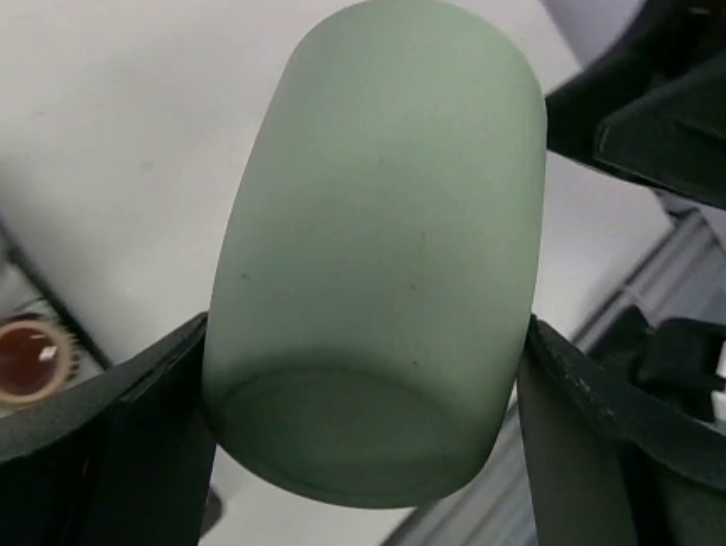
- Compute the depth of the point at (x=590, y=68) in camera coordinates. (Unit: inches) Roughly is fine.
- Approximately 10 inches.
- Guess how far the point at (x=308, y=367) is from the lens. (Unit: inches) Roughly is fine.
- I'd estimate 4 inches.
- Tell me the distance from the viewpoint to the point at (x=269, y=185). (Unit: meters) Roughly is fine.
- Depth: 0.12 meters.
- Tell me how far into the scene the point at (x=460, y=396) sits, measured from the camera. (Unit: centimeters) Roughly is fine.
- The camera is 11 centimeters from the point at (x=460, y=396).
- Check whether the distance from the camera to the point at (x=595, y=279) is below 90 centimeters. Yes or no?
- yes
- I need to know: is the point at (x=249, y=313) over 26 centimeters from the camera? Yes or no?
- no
